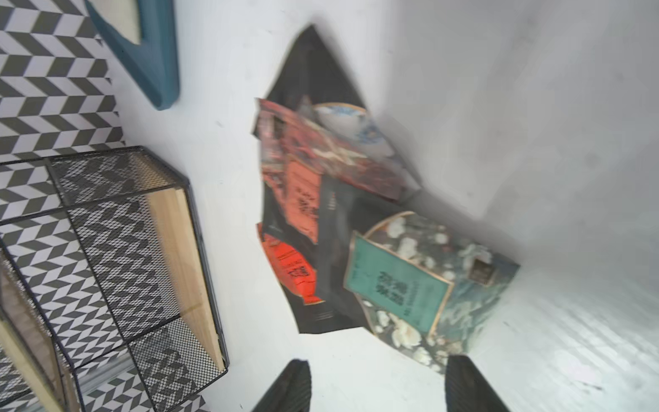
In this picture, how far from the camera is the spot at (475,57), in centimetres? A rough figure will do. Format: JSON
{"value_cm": 9}

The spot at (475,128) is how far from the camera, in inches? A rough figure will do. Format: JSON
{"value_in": 4}

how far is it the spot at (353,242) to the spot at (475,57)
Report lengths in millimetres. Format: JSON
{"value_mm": 83}

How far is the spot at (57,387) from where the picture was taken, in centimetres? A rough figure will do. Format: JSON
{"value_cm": 34}

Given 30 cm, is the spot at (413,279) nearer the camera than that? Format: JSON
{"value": true}

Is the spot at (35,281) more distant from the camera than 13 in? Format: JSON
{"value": true}

